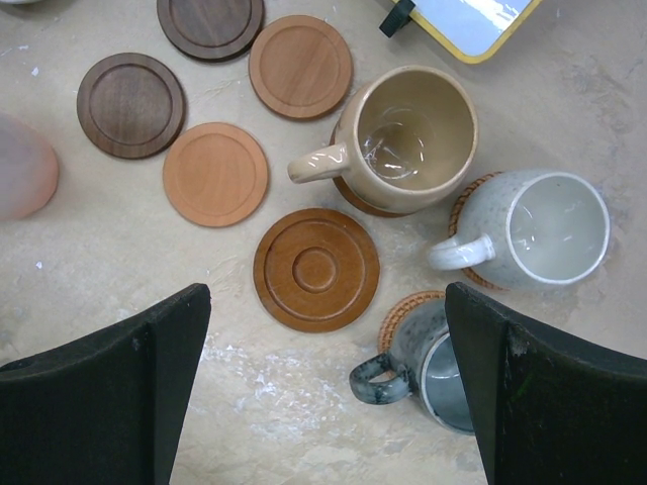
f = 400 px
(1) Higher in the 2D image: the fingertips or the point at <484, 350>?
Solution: The fingertips.
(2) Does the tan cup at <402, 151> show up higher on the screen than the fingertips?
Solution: Yes.
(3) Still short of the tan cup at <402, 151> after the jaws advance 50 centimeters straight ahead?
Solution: No.
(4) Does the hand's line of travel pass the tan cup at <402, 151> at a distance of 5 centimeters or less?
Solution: No.
